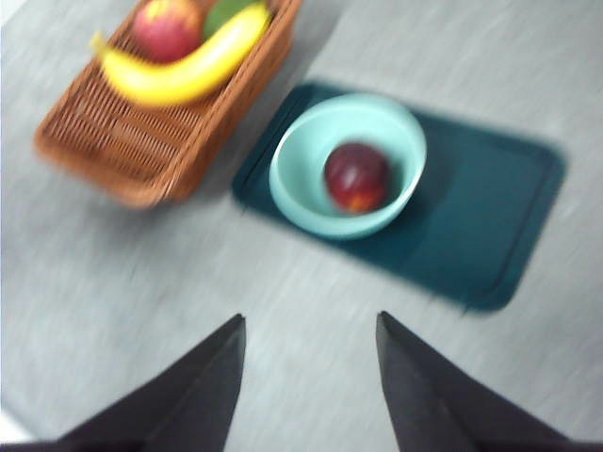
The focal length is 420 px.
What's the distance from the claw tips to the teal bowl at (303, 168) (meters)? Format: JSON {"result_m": 0.265}
